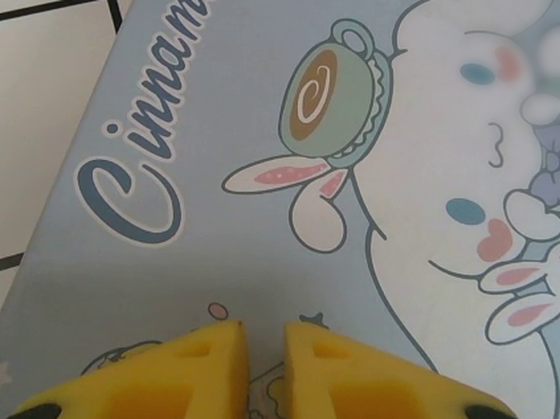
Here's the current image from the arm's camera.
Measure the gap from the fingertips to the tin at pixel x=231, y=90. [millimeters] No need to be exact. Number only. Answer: 53
